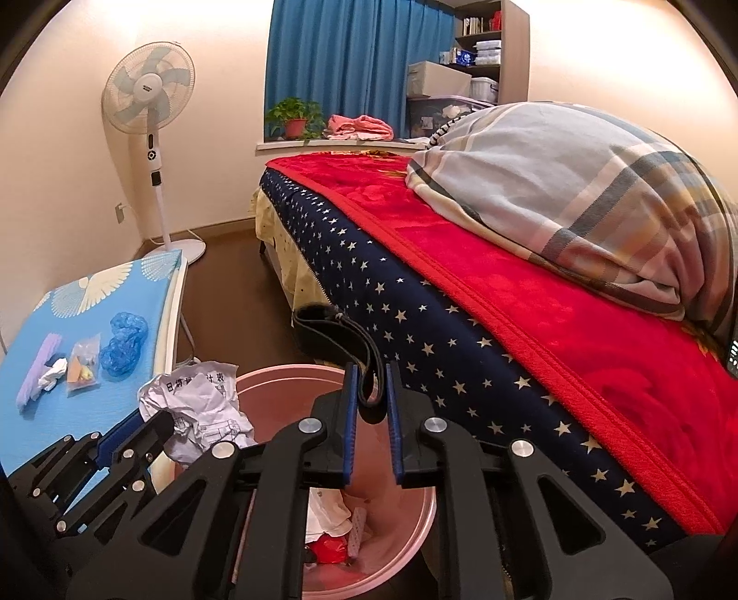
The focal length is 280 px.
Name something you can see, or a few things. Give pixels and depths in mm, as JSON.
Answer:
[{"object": "black strap", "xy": [344, 344], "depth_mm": 131}]

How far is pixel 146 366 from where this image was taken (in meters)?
0.262

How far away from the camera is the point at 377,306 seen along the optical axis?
10.77 inches

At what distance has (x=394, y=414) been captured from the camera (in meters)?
0.086

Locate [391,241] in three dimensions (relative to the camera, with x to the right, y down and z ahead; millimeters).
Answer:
(24, -65, 293)

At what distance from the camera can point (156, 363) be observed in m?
0.271

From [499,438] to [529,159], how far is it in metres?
0.272

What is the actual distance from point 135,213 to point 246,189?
669 millimetres

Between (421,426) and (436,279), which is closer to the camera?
(421,426)

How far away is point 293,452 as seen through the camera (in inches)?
2.54

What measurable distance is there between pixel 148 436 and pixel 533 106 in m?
0.516

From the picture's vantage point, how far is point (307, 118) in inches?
60.24

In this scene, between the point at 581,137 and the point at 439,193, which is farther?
the point at 439,193

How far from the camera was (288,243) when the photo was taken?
56.2cm

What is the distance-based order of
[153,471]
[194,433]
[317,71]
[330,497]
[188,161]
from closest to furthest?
[194,433] < [153,471] < [330,497] < [188,161] < [317,71]

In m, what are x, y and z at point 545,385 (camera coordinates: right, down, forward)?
(0.106, 0.049, 0.141)

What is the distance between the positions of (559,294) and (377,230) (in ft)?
0.668

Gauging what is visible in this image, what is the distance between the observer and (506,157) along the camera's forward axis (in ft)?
0.875
